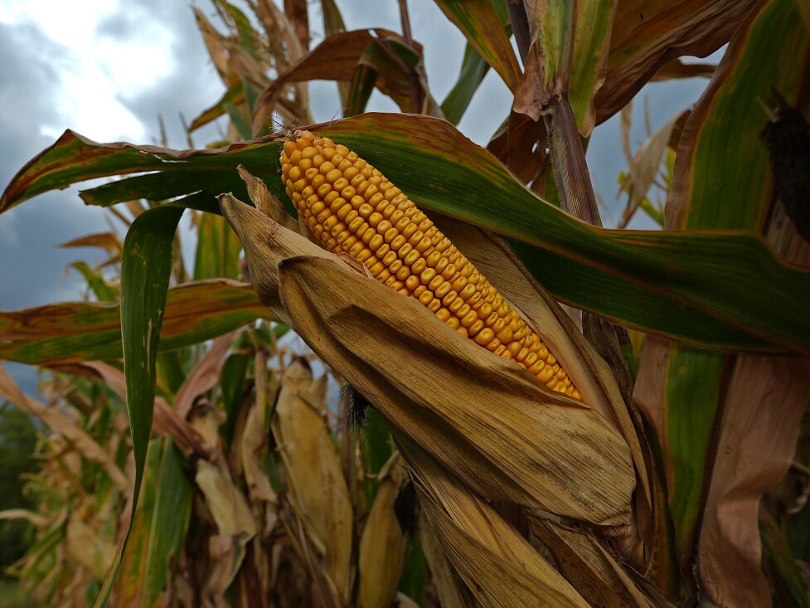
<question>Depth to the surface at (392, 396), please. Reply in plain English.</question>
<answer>Maybe 25.2cm.</answer>
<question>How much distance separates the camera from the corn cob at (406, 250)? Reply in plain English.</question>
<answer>25.9cm or so.</answer>
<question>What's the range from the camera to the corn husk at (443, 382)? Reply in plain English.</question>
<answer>Approximately 24.5cm.</answer>
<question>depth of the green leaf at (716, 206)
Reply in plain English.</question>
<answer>About 25.6cm from the camera.</answer>
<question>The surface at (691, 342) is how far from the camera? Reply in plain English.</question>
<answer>About 26.6cm from the camera.</answer>
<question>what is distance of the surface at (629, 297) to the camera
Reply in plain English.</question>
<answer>27.6cm from the camera.</answer>
